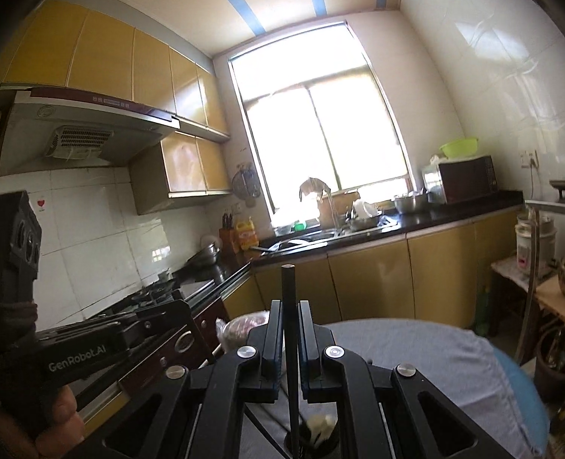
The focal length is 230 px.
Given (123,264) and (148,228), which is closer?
(123,264)

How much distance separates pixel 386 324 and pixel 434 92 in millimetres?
1807

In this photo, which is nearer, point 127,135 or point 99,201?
point 127,135

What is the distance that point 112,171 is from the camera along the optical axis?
1.085 m

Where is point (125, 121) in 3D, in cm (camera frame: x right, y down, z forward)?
(-65.7, -46.9, 73.0)

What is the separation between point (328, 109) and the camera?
164.4 centimetres

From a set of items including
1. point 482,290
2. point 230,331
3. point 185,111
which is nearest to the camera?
point 230,331

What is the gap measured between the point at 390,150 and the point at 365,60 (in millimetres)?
839

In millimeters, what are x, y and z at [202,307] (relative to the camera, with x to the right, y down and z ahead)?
(-307, 293, 807)

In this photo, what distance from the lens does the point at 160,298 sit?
2.850ft

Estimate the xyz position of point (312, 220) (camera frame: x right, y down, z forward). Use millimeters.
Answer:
(233, -68, 1784)

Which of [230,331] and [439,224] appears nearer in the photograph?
[230,331]

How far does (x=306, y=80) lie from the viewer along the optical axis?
5.368 ft

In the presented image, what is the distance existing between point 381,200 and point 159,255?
1.621 m

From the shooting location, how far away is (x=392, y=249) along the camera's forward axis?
3.526ft

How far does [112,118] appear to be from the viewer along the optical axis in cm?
66.1

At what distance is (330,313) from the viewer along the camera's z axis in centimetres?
120.9

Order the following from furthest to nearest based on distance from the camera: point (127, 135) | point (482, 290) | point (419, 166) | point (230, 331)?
point (419, 166), point (482, 290), point (127, 135), point (230, 331)

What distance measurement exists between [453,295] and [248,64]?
2.389 meters

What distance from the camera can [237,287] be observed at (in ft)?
3.575

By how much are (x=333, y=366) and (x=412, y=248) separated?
3.822 ft

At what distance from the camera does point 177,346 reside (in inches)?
24.67

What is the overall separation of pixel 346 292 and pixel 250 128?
4.831 ft
